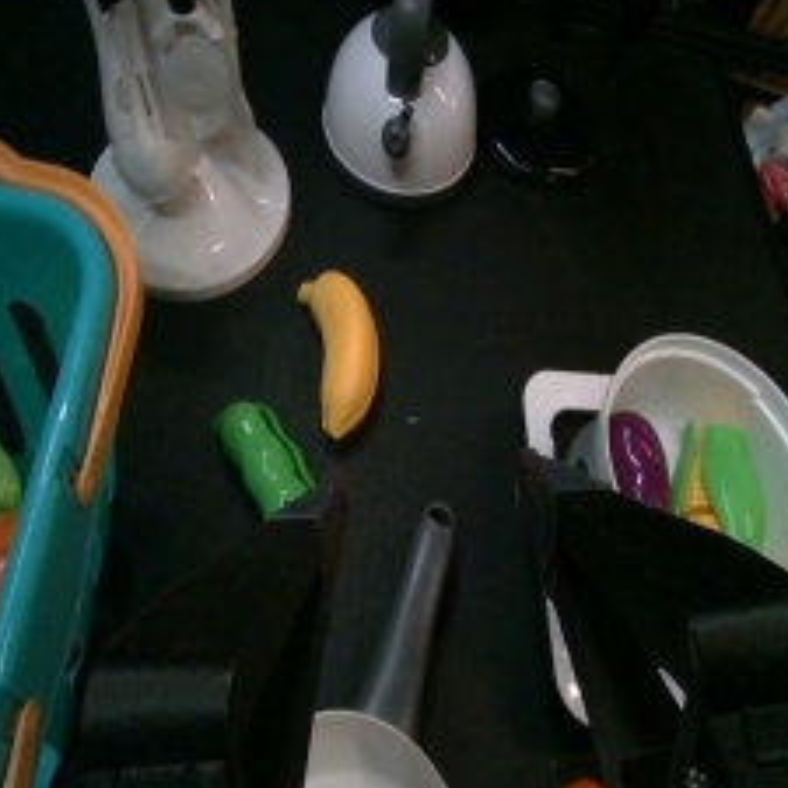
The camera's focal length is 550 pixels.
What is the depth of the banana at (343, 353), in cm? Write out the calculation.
Actual size ~ 3.0 cm
Opposite edges: (323, 357), (378, 347)
Size in the image = sqrt((378 - 323)**2 + (357 - 347)**2) = 56 px
Depth = focal length * actual size / size in the image = 550 * 3.0 / 56 = 29.5 cm
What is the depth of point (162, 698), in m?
0.07
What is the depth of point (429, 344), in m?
0.34
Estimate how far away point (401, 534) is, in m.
0.29
